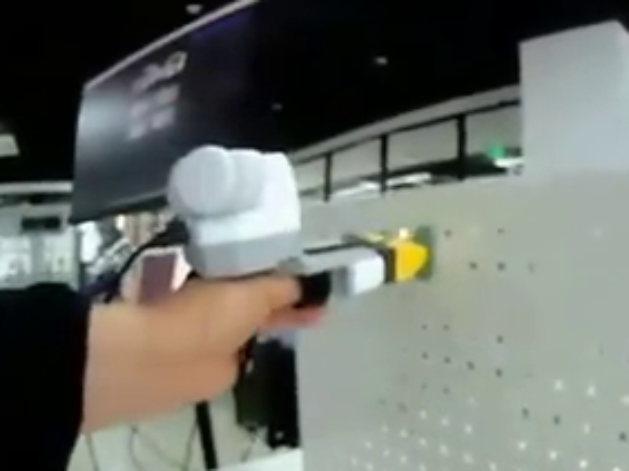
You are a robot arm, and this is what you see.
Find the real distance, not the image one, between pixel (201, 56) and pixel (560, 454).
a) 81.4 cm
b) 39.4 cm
a)
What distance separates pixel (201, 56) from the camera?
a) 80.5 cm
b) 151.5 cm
a)
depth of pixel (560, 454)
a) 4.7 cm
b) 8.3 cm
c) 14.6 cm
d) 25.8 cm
d)
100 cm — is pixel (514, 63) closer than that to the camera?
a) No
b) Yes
a)
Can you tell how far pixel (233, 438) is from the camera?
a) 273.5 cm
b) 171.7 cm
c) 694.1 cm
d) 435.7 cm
a)
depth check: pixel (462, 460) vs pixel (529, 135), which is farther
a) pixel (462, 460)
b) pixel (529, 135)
b)
